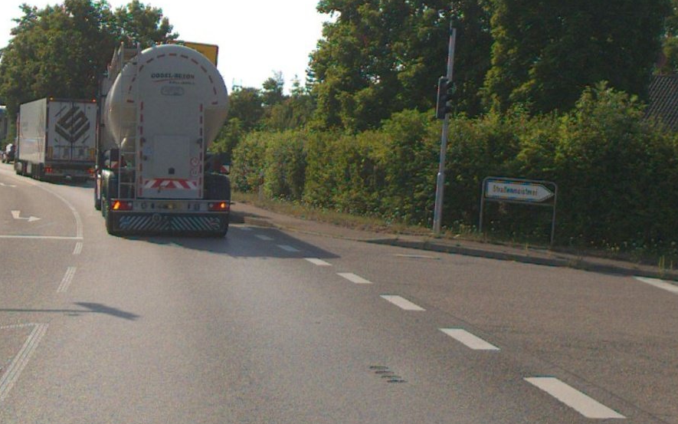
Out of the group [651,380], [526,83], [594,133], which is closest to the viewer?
[651,380]

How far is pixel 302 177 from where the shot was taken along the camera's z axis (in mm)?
38027

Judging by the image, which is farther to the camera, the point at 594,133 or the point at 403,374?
the point at 594,133

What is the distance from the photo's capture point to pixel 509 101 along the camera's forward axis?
32.1m

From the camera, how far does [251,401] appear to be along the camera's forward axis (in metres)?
8.26

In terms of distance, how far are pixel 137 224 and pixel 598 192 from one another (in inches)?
382

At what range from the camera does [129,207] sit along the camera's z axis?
2453cm

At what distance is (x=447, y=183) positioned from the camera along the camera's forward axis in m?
28.5

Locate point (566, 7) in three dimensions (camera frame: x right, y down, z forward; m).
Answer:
(5.64, -4.86, 30.98)

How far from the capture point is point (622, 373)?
9.57 metres

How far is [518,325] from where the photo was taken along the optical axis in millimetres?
12773

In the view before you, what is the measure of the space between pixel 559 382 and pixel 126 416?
131 inches

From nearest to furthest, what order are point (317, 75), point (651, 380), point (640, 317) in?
point (651, 380) < point (640, 317) < point (317, 75)

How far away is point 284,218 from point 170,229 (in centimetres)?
674

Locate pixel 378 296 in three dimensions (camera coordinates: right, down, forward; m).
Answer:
(0.48, 0.97, 15.04)

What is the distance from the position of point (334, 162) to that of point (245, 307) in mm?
20593

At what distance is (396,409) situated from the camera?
7969mm

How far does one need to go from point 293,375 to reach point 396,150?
2184 centimetres

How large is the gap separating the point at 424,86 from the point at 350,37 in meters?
3.97

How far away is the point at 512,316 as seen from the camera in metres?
13.7

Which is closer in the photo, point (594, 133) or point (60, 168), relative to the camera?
point (594, 133)

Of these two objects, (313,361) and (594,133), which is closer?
(313,361)

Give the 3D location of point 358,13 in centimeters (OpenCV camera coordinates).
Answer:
(65, -620, 4038)
